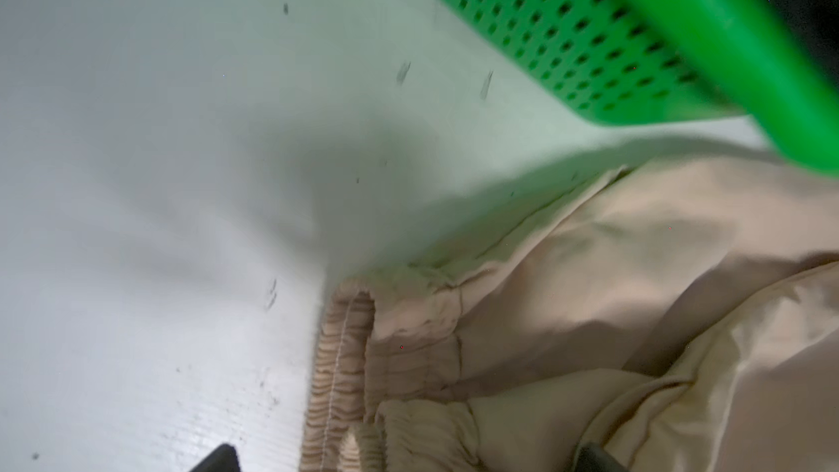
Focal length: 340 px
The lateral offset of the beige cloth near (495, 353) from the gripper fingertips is 4 centimetres to the right.
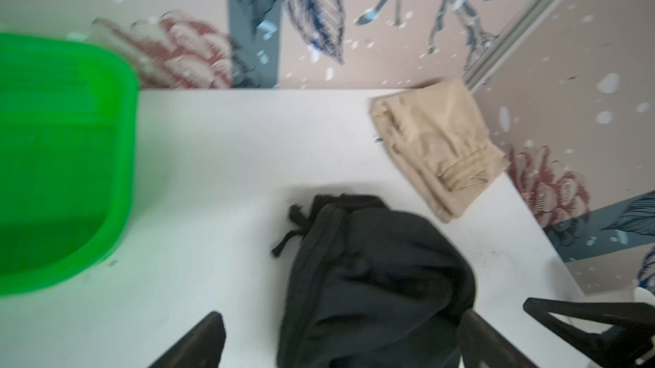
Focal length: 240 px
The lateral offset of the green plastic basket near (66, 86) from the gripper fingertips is 34 centimetres to the left.
